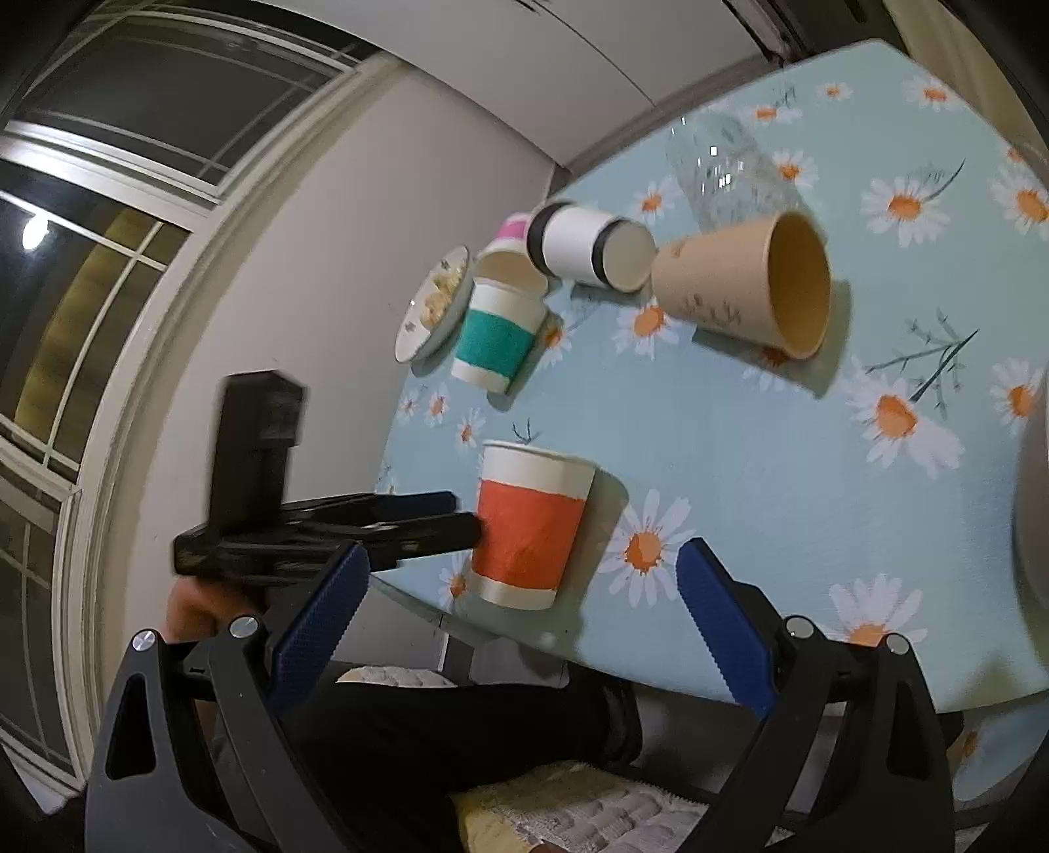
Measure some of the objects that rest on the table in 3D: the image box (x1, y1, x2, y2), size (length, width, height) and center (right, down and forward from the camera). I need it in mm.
- brown paper cup: [652, 211, 830, 359], [95, 66, 67], [110, -63, 171] mm

